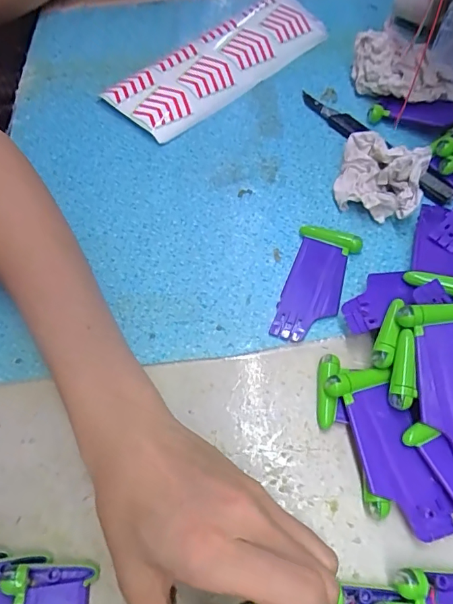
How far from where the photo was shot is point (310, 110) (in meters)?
0.396

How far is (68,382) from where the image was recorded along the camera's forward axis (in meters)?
0.243

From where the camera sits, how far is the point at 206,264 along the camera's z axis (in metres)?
0.323

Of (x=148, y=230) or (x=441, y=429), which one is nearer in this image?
(x=441, y=429)

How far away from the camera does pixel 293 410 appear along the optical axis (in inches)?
10.64

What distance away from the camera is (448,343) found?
252mm

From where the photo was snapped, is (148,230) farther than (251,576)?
Yes

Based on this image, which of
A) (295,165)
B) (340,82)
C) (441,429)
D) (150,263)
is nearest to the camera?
(441,429)

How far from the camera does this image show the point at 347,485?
24.7 cm

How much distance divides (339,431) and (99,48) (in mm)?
437

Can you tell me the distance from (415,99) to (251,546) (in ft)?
1.169

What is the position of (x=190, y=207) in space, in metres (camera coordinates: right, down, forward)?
(-0.028, -0.073, 0.351)

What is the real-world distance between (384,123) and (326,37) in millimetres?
127

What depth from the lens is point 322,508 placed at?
0.242m

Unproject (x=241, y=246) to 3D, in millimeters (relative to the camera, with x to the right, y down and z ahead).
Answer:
(11, -40, 329)

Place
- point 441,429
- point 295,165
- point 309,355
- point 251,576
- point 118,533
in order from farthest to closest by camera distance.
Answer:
1. point 295,165
2. point 309,355
3. point 441,429
4. point 118,533
5. point 251,576

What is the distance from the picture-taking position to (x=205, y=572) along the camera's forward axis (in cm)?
18.1

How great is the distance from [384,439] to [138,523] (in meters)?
0.134

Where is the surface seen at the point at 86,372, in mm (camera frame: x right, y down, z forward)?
(-75, 38, 242)

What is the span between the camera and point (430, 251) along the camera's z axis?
1.006 feet

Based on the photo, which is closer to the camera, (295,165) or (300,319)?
(300,319)

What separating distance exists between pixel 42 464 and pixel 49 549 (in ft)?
0.147

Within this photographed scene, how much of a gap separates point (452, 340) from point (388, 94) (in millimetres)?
233
